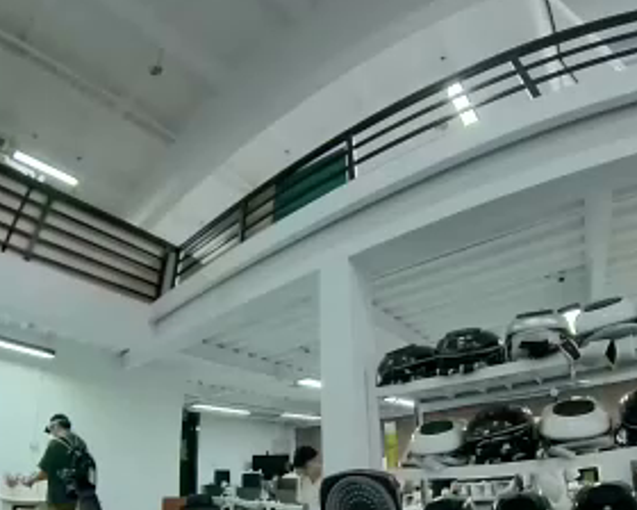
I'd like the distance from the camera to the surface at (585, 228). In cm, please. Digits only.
207.8
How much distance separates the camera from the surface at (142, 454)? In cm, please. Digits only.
388.8
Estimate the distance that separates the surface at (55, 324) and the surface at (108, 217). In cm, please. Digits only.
130.3
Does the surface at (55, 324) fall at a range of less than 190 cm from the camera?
No
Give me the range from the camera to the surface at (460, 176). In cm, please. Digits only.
178.1
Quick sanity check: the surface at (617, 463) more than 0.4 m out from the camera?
Yes
